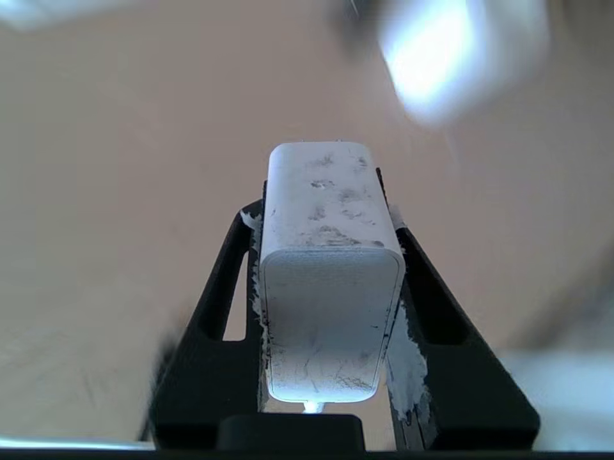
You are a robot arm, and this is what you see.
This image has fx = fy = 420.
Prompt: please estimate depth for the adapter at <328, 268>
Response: 8.9cm

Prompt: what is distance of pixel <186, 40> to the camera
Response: 32.2cm

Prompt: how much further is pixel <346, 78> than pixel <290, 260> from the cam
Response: 26.6cm

